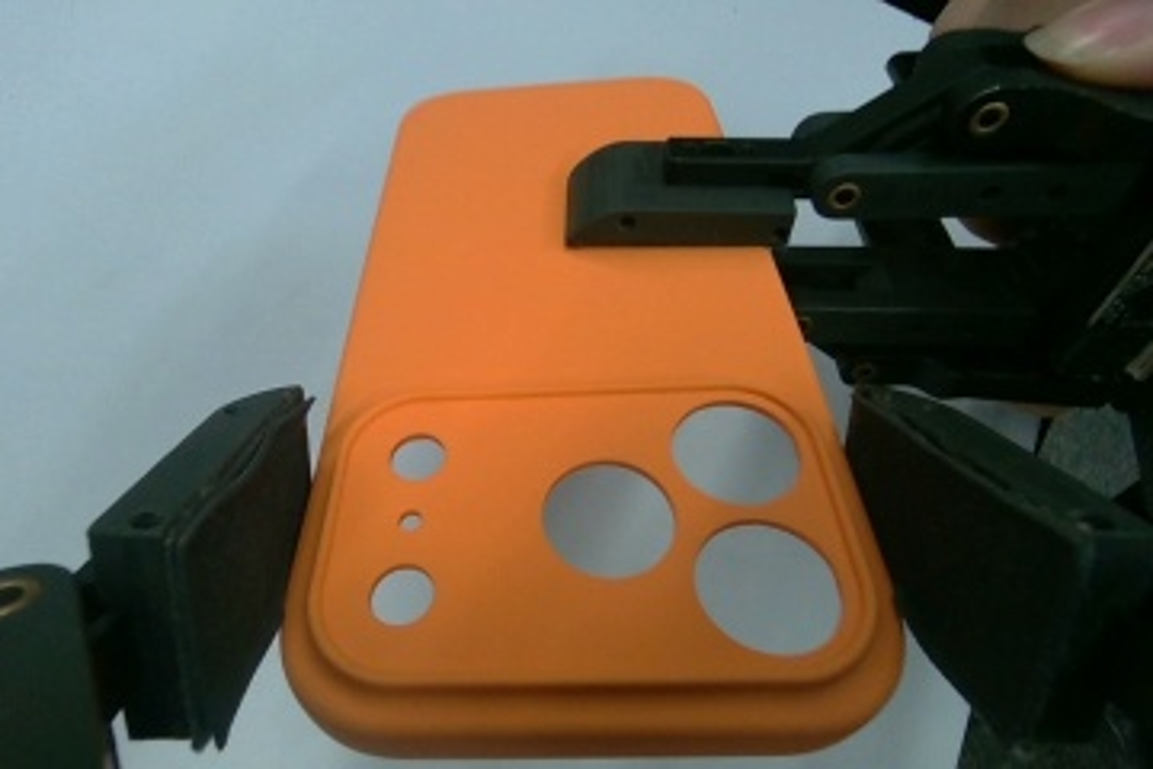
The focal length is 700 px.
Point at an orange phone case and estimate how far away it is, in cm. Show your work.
Position in the image: (539, 354)
Opposite edges: (331, 418), (831, 418)
Size in the image = 831 - 331 = 500 px
Physical size ≈ 6.4 cm
Distance from the camera = focal length · physical size / size in the image = 700 · 6.4 / 500 = 9.0 cm
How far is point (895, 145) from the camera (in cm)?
10.5
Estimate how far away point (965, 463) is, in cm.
6.9
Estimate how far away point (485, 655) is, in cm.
7.4
